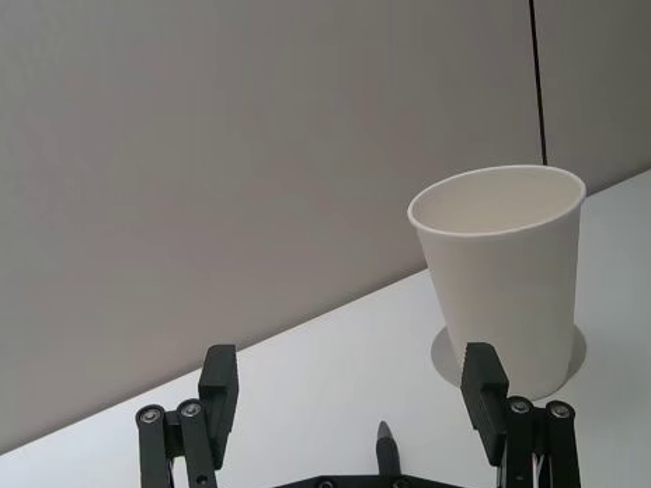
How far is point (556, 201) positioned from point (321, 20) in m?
0.198

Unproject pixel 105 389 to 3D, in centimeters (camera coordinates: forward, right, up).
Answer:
(40.0, -15.9, -10.6)

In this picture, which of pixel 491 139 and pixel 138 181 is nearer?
pixel 138 181

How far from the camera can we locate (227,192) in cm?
39.0

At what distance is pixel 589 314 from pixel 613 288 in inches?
1.39

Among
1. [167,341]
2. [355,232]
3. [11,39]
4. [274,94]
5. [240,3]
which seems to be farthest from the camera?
[355,232]

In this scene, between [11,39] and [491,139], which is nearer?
[11,39]

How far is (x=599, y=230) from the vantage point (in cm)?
45.0

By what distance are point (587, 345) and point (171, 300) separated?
279mm

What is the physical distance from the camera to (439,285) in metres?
0.296

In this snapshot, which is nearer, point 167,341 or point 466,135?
point 167,341

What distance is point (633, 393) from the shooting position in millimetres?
292

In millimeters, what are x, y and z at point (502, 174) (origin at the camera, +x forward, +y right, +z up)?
(319, 103, 40)

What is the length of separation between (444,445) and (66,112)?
11.53 inches

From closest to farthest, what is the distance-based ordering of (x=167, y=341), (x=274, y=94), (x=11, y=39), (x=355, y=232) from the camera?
(x=11, y=39) → (x=274, y=94) → (x=167, y=341) → (x=355, y=232)

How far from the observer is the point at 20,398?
0.379m

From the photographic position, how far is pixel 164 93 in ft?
1.160

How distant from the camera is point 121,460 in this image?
0.345 metres

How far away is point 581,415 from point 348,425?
5.03 inches

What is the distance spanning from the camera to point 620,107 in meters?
0.502

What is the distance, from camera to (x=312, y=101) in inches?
15.41

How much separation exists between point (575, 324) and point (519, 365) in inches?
3.29

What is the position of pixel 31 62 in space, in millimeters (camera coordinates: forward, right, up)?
(320, -171, 106)
